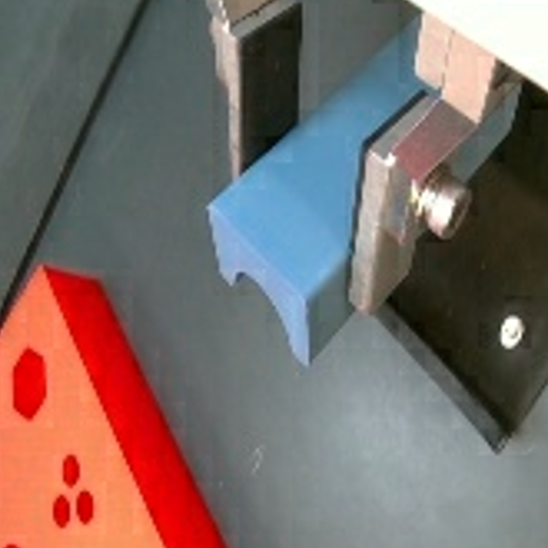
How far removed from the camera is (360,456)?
0.281 meters

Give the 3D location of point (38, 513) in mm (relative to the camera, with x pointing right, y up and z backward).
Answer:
(-148, -113, -319)

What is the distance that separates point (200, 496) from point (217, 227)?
20.8 centimetres

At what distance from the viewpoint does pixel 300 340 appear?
5.62 inches

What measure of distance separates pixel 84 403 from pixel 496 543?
0.773ft

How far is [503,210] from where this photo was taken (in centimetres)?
25.5

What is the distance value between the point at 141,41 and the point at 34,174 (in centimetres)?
11.1

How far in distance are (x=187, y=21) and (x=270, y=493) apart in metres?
0.247

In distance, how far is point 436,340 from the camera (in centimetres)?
26.1

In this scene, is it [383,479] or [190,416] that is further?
[190,416]

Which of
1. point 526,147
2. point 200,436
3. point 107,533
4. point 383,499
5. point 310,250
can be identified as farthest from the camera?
point 200,436

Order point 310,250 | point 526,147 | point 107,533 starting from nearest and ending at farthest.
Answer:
point 310,250
point 526,147
point 107,533

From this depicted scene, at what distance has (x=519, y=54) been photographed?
0.072 meters

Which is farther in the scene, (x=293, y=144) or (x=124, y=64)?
(x=124, y=64)

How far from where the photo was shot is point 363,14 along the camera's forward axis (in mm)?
311

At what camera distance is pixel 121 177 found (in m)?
0.387

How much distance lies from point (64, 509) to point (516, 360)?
0.270m

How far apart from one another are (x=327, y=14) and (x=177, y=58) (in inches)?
4.42

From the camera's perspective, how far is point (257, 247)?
0.464ft

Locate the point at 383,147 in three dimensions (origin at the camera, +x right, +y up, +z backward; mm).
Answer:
(23, 20, -112)

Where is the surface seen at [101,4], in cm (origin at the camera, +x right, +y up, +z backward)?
(-12.3, 14.3, -38.1)

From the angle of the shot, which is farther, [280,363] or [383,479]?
[280,363]

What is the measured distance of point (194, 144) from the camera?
359 millimetres
